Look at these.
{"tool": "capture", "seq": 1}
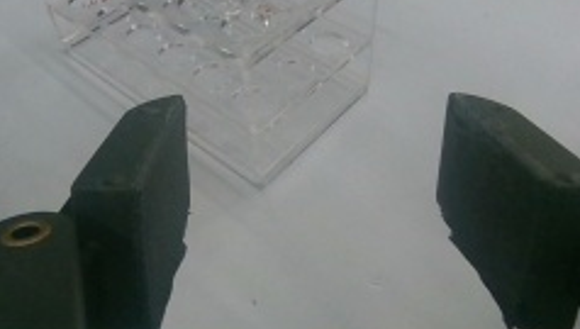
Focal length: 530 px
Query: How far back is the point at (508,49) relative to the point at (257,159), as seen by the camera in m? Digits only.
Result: 0.060
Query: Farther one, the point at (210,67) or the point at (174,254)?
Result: point at (210,67)
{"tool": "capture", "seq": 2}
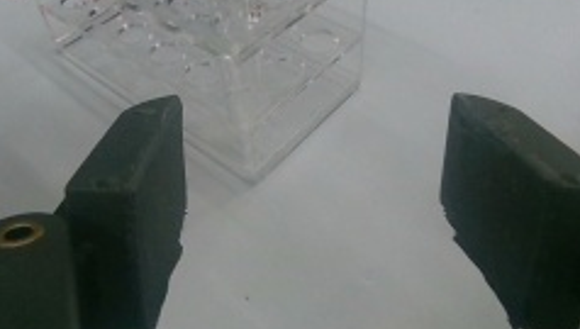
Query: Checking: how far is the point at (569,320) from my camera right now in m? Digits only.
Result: 0.084
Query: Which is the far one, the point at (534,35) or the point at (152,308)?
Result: point at (534,35)
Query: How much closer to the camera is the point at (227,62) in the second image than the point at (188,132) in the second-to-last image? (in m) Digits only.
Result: 0.065
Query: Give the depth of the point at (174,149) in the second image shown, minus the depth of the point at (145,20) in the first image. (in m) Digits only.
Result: -0.117
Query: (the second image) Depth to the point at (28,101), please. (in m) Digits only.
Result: 0.270
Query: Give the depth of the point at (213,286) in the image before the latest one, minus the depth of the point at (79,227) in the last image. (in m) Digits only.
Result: 0.130
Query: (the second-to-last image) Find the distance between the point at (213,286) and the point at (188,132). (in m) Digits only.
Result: 0.079
